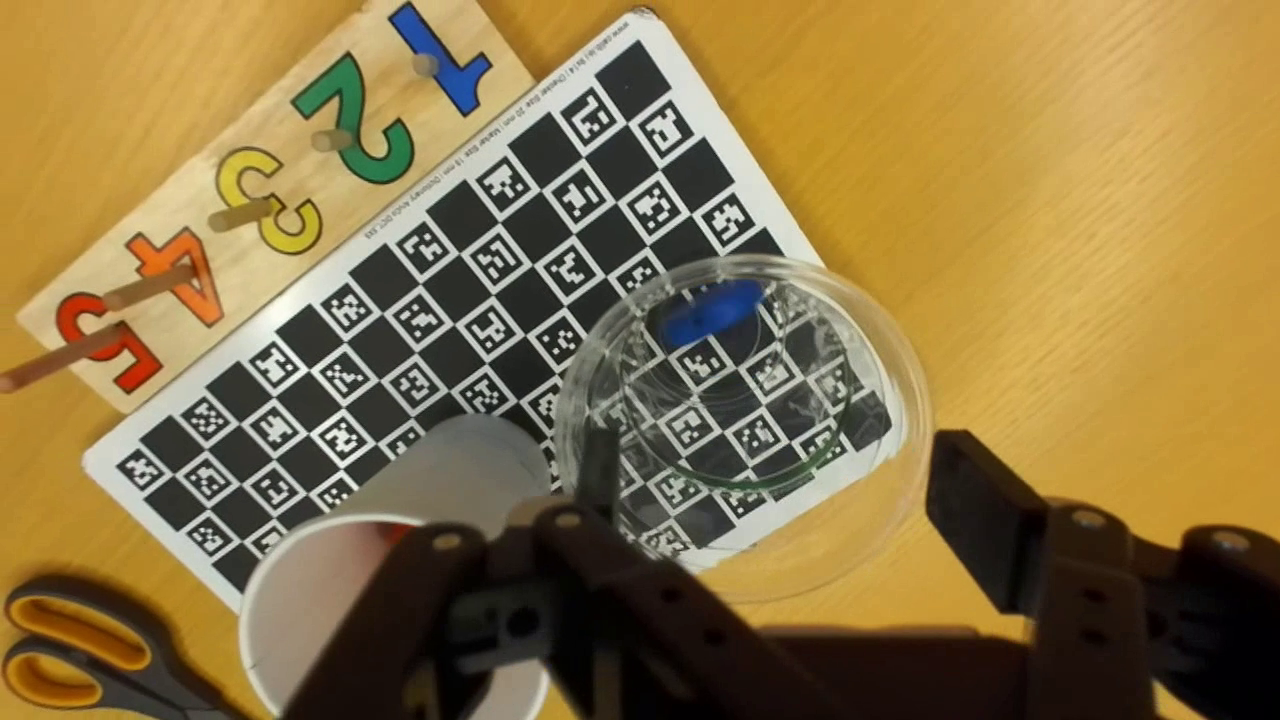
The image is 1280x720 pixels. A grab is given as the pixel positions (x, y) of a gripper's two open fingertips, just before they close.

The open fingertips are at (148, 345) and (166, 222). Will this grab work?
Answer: No

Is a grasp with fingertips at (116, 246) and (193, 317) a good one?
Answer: Yes

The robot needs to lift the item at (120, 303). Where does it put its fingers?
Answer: [[88, 234], [217, 327]]

